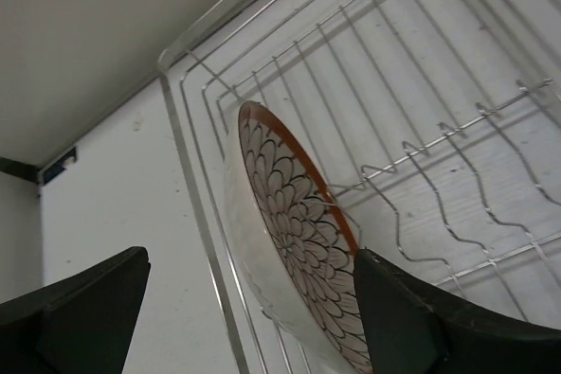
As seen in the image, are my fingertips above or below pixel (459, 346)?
above

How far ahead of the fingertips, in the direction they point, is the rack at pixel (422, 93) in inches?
9.4

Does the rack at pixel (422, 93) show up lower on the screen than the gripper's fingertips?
no

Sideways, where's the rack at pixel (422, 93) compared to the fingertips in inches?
right 6.3

